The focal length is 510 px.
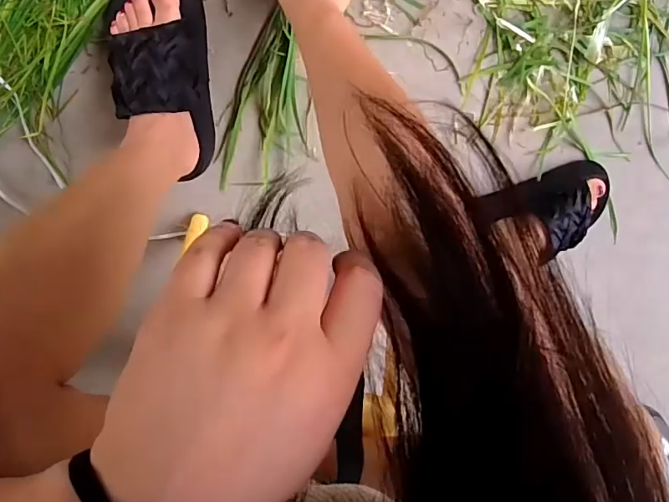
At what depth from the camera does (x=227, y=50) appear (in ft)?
1.733

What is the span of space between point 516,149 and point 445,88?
0.458 ft

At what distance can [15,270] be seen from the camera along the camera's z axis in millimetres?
279

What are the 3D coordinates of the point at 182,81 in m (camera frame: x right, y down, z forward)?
(-0.146, -0.166, 0.467)

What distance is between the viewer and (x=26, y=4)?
17.34 inches

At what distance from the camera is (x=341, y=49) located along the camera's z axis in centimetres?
35.2

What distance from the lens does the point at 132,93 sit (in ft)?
1.501

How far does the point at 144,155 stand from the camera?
0.450 metres

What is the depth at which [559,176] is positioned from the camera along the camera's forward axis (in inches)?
26.27

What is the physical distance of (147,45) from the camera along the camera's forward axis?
0.446 metres

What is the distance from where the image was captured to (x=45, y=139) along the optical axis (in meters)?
0.575

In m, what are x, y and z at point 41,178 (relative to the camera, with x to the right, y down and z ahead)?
(-0.392, -0.090, 0.606)

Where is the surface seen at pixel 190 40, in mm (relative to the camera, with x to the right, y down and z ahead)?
(-139, -210, 466)
